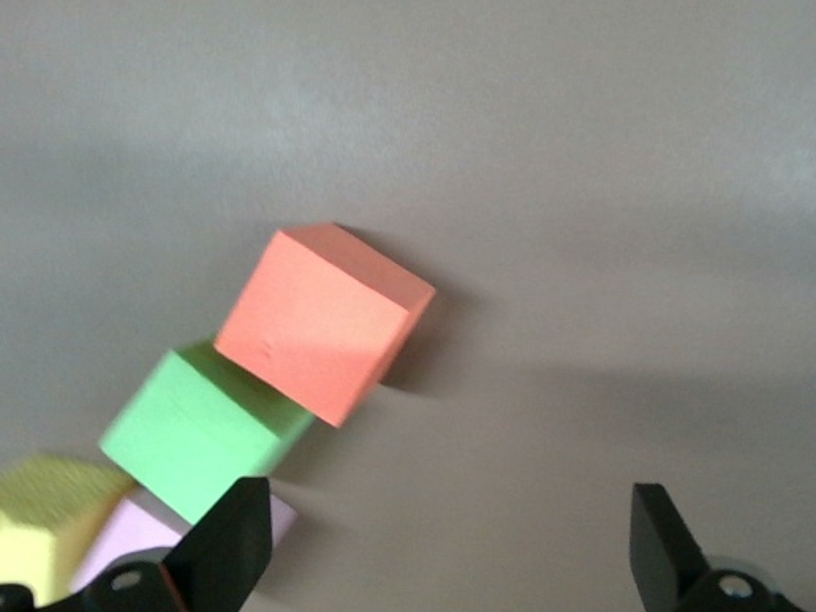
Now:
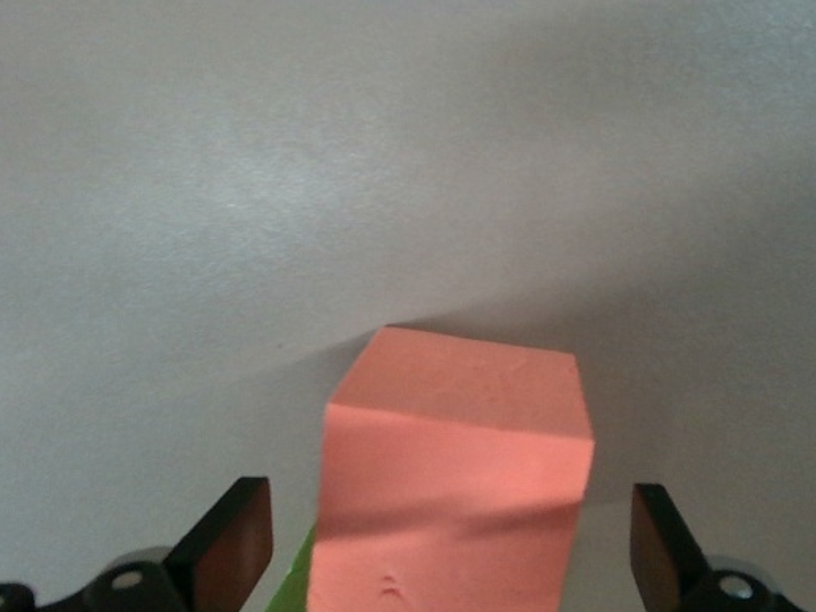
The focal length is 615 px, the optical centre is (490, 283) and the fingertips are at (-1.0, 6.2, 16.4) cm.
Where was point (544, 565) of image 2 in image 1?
[353, 373]
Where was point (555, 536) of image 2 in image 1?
[366, 359]
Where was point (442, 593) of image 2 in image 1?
[292, 366]
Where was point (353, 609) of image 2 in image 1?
[240, 355]
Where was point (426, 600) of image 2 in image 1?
[282, 366]
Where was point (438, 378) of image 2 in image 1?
[346, 253]
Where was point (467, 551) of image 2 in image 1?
[315, 346]
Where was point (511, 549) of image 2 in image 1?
[339, 356]
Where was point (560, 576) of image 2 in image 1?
[359, 383]
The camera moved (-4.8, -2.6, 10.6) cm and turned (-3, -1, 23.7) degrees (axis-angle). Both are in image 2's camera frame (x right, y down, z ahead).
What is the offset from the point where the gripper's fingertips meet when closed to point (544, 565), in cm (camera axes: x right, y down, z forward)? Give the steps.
In image 1: (353, 373)
Lens distortion: small
With the camera's turn undone = (353, 373) rotated by (3, 1, -23.7) degrees = (406, 386)
Disparity in y = 386 - 565 = -179 px
Pixels from centre = 386 - 283 = 103 px
Depth = (focal length · move down - pixels from centre · move ahead) / disparity = (615 · (-2.6) - 103 · 10.6) / (-179) = (-1599 - 1091.8) / (-179) = -2690.8 / (-179) = 15.0 cm
Right of the camera = (x - centre x) · depth / focal length = (544 - 490) · 15.0 / 615 = 1.3 cm
Down from the camera = (y - centre y) · depth / focal length = (565 - 283) · 15.0 / 615 = 6.9 cm
From the fingertips = (right, down, depth) - fingertips = (1.3, 6.9, 15.0) - (-1.0, 6.2, 16.4) = (2.3, 0.7, -1.4) cm
Between the fingers? maybe
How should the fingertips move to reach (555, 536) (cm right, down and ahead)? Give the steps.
In image 1: (366, 359)
Lens distortion: small
With the camera's turn undone = (366, 359) rotated by (3, 1, -23.7) degrees = (412, 368)
Disparity in y = 368 - 536 = -168 px
Pixels from centre = 368 - 283 = 85 px
Depth = (focal length · move down - pixels from centre · move ahead) / disparity = (615 · (-2.6) - 85 · 10.6) / (-168) = (-1599 - 901) / (-168) = -2500 / (-168) = 14.9 cm
Right of the camera = (x - centre x) · depth / focal length = (555 - 490) · 14.9 / 615 = 1.6 cm
Down from the camera = (y - centre y) · depth / focal length = (536 - 283) · 14.9 / 615 = 6.1 cm
From the fingertips = (right, down, depth) - fingertips = (1.6, 6.1, 14.9) - (-1.0, 6.2, 16.4) = (2.6, -0.1, -1.5) cm
Between the fingers? maybe
